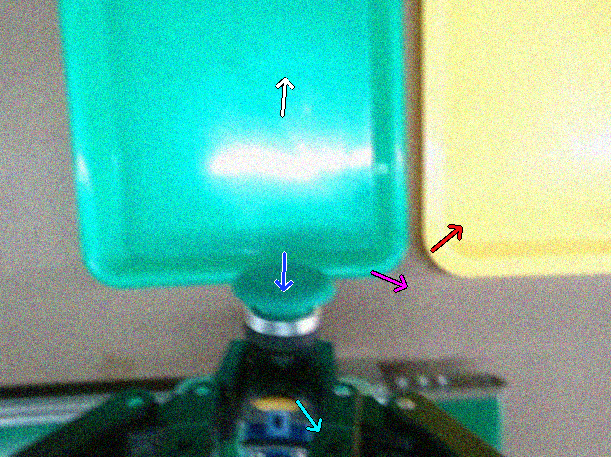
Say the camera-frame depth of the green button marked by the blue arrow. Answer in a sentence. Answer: The camera is separated from the green button marked by the blue arrow by 136 mm.
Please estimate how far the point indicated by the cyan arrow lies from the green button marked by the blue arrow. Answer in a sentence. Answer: In the real scene, the point indicated by the cyan arrow and the green button marked by the blue arrow are separated by 54 mm, point to point.
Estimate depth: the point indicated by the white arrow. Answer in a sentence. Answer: In this image, the depth of the point indicated by the white arrow is roughly 296 mm.
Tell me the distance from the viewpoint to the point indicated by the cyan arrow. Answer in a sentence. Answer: The range from the camera to the point indicated by the cyan arrow is 92 mm.
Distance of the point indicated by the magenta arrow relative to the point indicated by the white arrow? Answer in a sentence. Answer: distance from the point indicated by the white arrow to the point indicated by the magenta arrow is roughly 198 mm
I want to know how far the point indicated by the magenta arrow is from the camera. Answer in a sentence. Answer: Along the camera's viewing axis, the point indicated by the magenta arrow is 314 mm out.
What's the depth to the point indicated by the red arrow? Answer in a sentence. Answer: The point indicated by the red arrow appears at a camera distance of 309 mm.
